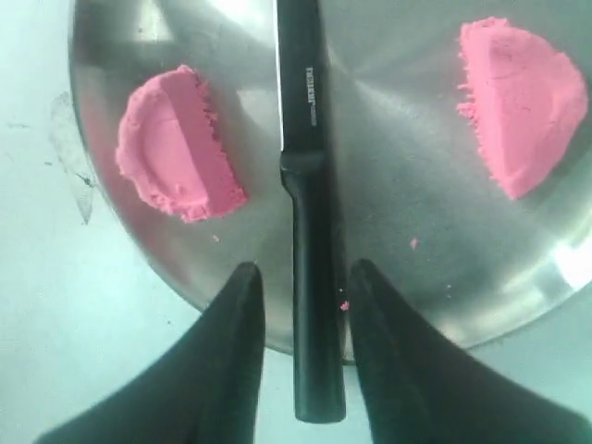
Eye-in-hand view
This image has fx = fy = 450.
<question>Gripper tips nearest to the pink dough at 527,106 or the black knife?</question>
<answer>the pink dough</answer>
